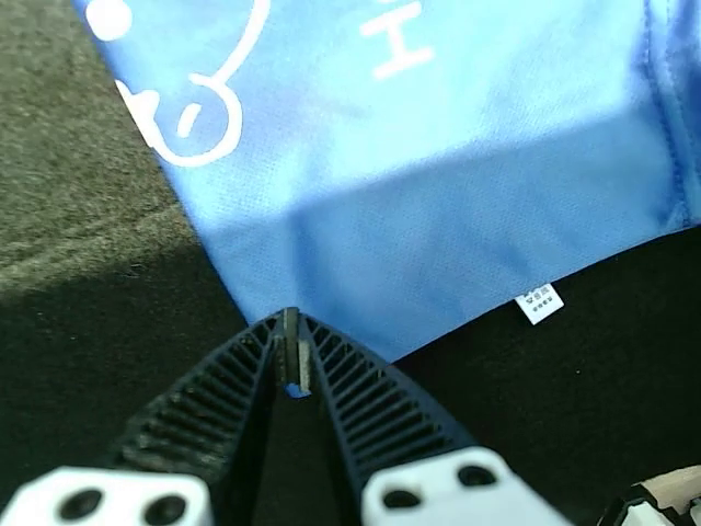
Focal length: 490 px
> In terms of depth, which comes first from the camera: the surface at [191, 157] or the surface at [621, 434]?
Options: the surface at [191, 157] | the surface at [621, 434]
the surface at [191, 157]
> In terms of depth, which comes first from the camera: the white tag at [537, 304] or the surface at [170, 170]?
Options: the white tag at [537, 304] | the surface at [170, 170]
the surface at [170, 170]
> In terms of depth, which comes first from the camera: the surface at [176, 179] or the surface at [98, 392]?
Options: the surface at [176, 179] | the surface at [98, 392]
the surface at [176, 179]
> In terms of depth, which comes first from the camera: the surface at [411, 88] or the surface at [230, 393]?
Options: the surface at [411, 88] | the surface at [230, 393]
the surface at [230, 393]
> Please determine how far apart the surface at [621, 434] and the surface at [170, 170] are.
Options: 22 millimetres | 47 millimetres | 101 millimetres | 217 millimetres
217 millimetres
